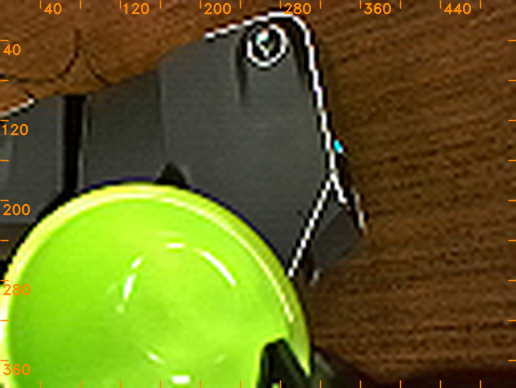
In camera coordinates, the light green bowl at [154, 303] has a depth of 0.161 meters.
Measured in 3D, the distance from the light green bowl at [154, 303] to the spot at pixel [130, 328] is 0.015 meters.
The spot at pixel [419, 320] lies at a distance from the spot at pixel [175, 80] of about 0.566 meters.
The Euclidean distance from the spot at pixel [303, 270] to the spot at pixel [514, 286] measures 0.378 meters.
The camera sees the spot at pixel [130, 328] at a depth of 0.159 meters.
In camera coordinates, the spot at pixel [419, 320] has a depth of 0.659 meters.
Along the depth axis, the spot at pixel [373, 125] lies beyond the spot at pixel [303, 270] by 0.189 meters.
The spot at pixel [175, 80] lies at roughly 0.543 meters from the camera.
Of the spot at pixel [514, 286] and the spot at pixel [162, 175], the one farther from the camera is the spot at pixel [514, 286].
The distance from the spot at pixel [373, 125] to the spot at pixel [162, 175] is 0.390 meters.
